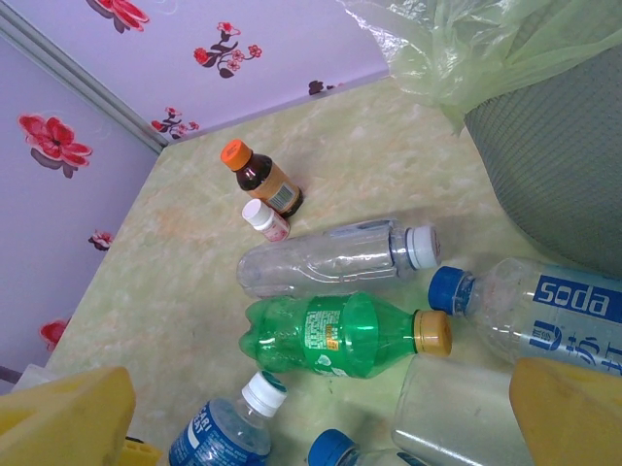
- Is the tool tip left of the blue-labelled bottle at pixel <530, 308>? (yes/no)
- yes
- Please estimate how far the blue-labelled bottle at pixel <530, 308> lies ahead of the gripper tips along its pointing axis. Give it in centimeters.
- 9.8 centimeters.
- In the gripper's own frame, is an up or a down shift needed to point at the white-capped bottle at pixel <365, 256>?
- Move down.
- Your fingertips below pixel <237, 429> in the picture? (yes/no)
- No.
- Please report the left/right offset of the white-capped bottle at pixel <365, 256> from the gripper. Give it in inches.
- Something like 1.5 inches right.
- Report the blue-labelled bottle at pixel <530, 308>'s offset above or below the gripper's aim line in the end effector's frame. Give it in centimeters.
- It's 4.9 centimeters down in the gripper's frame.
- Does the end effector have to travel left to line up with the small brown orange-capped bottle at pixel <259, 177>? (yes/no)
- yes
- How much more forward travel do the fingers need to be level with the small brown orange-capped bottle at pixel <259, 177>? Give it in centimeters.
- Around 30.6 centimeters to go.
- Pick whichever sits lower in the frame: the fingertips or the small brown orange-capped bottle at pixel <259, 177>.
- The fingertips are lower in the frame.
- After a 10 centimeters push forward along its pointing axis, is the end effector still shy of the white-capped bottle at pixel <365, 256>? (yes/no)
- yes
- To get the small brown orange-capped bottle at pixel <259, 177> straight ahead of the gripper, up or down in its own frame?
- You'd move down.
